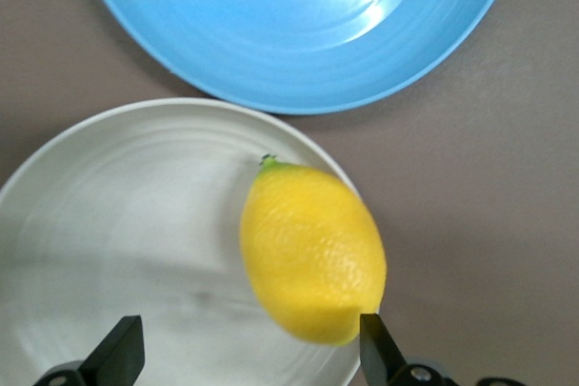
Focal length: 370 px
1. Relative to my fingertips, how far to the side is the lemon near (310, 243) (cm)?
Right by 2.5 centimetres.
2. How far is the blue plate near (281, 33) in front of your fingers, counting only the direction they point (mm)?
34 millimetres.
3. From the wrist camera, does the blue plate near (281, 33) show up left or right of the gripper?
Right.
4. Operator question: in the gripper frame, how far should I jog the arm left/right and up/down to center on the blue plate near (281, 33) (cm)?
Right by 1.3 centimetres, up by 13.2 centimetres.
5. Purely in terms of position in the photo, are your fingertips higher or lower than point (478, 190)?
Lower.
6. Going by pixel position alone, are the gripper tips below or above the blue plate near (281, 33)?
Below.
